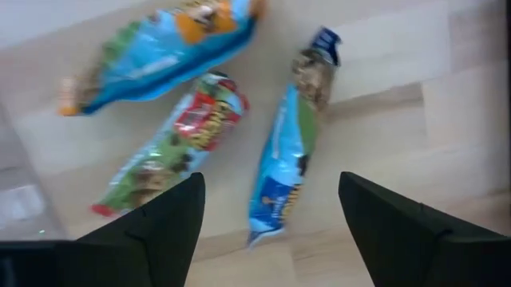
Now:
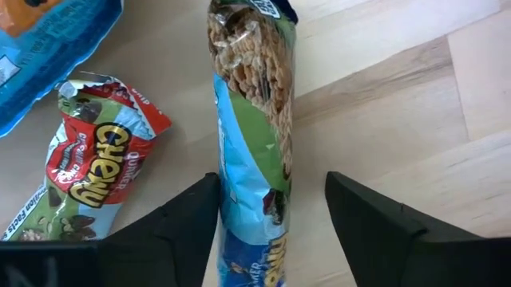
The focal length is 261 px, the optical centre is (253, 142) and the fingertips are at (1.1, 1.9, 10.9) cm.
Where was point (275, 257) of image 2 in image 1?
[293, 196]
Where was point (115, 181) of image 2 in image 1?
[214, 136]
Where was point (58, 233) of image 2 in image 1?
[170, 164]
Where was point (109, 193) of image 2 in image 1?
[210, 143]
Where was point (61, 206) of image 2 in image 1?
[178, 147]
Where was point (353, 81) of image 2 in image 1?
[362, 100]
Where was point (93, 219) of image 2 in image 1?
[193, 159]
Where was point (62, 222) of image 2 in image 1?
[176, 157]
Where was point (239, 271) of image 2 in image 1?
[267, 203]
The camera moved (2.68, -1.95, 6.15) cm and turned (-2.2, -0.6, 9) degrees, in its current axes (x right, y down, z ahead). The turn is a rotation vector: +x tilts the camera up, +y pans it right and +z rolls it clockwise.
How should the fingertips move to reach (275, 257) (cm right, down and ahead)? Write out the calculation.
In image 1: (293, 196)
Lens distortion: small
Corrected for the turn = (293, 196) rotated by (2.2, 0.6, -9) degrees = (303, 179)
Shift in y = 179 - 257 = -78 px
Pixels from centre = 179 - 142 = 37 px
Depth = (focal length * move down - pixels from centre * move ahead) / shift = (261 * (-1.95) - 37 * 6.15) / (-78) = (-508.95 - 227.55) / (-78) = -736.5 / (-78) = 9.4 cm
Right of the camera = (x - centre x) * depth / focal length = (275 - 253) * 9.4 / 261 = 0.8 cm
Down from the camera = (y - centre y) * depth / focal length = (257 - 142) * 9.4 / 261 = 4.1 cm
From the fingertips = (right, down, depth) - fingertips = (0.8, 4.1, 9.4) - (1.1, 1.9, 10.9) = (-0.3, 2.2, -1.5) cm
Would closing now pinch that exact spot? maybe
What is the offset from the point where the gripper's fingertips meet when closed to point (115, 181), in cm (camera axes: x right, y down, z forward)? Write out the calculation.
In image 1: (214, 136)
Lens distortion: small
Corrected for the turn = (214, 136) rotated by (2.2, 0.6, -9) degrees = (215, 132)
Shift in x = 215 - 115 = 100 px
Pixels from centre = 215 - 253 = -38 px
Depth = (focal length * move right - pixels from centre * move ahead) / shift = (261 * 2.68 - (-38) * 6.15) / 100 = (699.48 - (-233.7)) / 100 = 933.18 / 100 = 9.3 cm
Right of the camera = (x - centre x) * depth / focal length = (115 - 253) * 9.3 / 261 = -4.9 cm
Down from the camera = (y - centre y) * depth / focal length = (181 - 142) * 9.3 / 261 = 1.4 cm
From the fingertips = (right, down, depth) - fingertips = (-4.9, 1.4, 9.3) - (1.1, 1.9, 10.9) = (-6.0, -0.5, -1.6) cm
Would closing now pinch that exact spot? no
